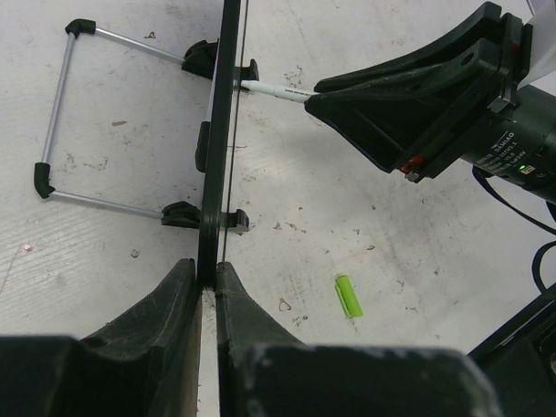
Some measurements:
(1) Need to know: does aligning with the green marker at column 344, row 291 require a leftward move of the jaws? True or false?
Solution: false
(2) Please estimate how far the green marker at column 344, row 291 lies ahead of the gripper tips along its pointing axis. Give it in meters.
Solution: 0.110
